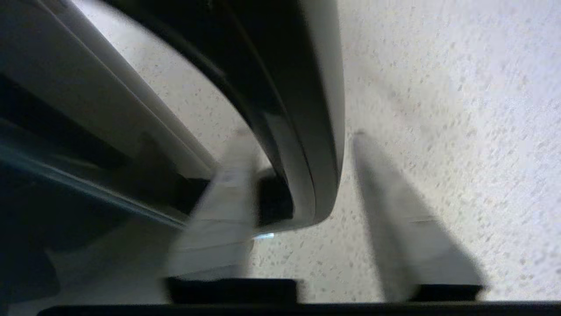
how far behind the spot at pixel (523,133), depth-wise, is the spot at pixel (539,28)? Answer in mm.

34 millimeters

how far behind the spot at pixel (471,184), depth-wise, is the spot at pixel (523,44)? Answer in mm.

39 millimeters

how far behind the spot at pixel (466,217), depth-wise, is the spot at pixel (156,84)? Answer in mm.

88 millimeters

